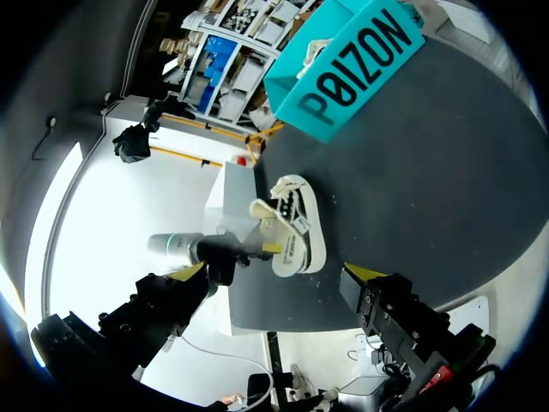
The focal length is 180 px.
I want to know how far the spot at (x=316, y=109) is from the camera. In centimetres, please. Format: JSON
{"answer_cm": 34.2}
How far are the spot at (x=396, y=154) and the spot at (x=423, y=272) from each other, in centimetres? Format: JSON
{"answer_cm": 19.9}
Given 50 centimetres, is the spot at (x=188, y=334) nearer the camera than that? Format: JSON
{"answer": false}
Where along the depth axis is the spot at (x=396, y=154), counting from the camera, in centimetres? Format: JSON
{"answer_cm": 25.6}
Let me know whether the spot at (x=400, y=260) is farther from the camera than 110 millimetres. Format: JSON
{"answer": true}
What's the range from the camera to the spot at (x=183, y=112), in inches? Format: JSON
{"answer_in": 72.2}
